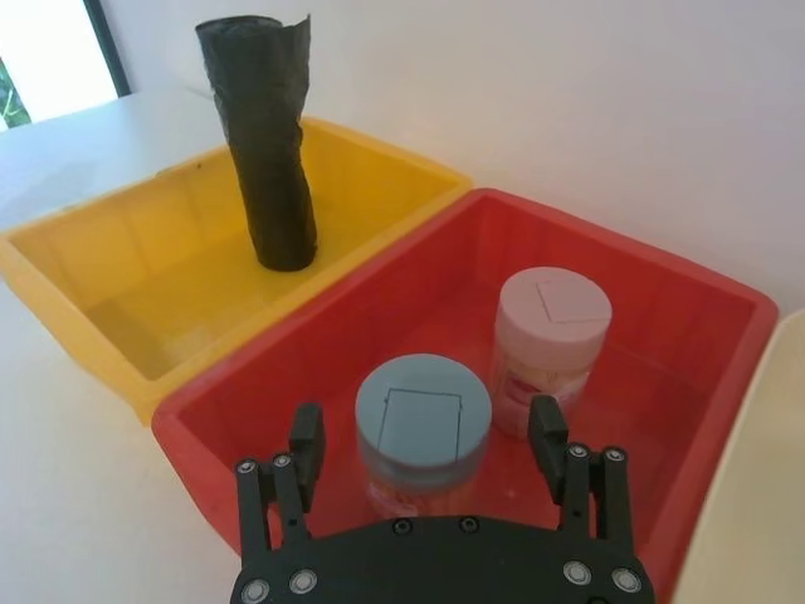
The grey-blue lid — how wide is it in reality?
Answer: roughly 0.041 metres
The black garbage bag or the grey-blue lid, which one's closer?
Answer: Looks like the grey-blue lid.
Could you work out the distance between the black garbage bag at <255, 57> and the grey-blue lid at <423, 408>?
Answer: They're about 0.190 metres apart.
